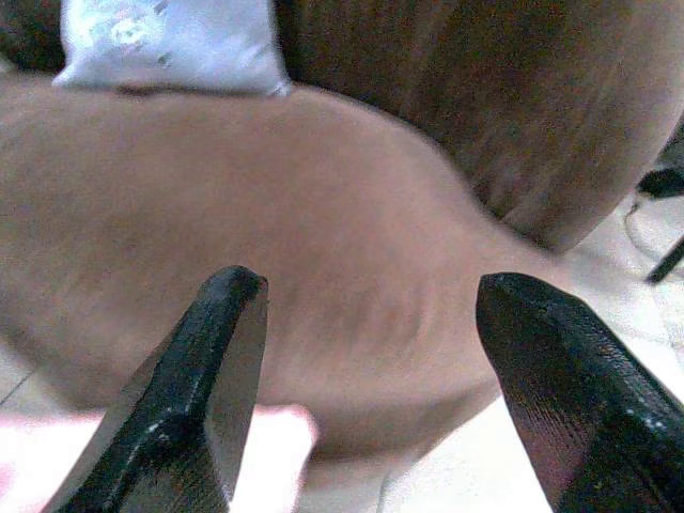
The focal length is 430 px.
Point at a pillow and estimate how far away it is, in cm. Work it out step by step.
Pixel: (210, 45)
Edge pixels: (64, 47), (278, 47)
Size in pixels = 278 − 64 = 214 px
Actual size ≈ 26.2 cm
Distance = focal length × actual size ÷ size in pixels = 430 × 26.2 ÷ 214 = 52.6 cm
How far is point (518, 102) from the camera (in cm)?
45.7
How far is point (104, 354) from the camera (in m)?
0.339
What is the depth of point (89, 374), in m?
0.352
